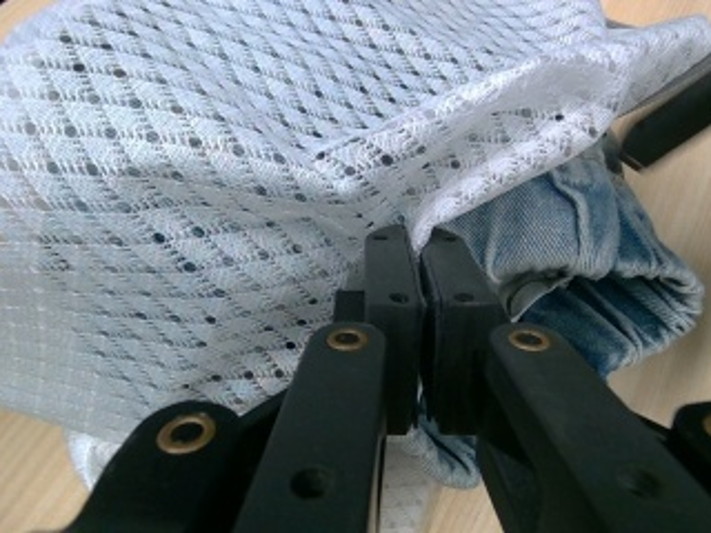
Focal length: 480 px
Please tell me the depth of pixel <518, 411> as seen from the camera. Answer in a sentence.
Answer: That's 6.3 cm.
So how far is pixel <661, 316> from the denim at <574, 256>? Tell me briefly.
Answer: Looks like 5.4 cm.
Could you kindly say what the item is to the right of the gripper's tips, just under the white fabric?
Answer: It is a bunched-up piece of faded blue denim, which looks like part of a garment.
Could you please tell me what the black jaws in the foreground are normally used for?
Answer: Gripping and picking things up
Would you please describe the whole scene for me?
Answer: A black gripper with brass-coloured rings at its joints is closed over some fabric on a light wood-grain surface. White mesh fabric full of small holes covers much of the view, and a bunched piece of faded blue denim lies partly beneath it. Part of another dark object shows at the upper right edge.
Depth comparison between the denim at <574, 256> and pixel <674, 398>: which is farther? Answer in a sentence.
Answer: Pixel <674, 398> lies farther out.
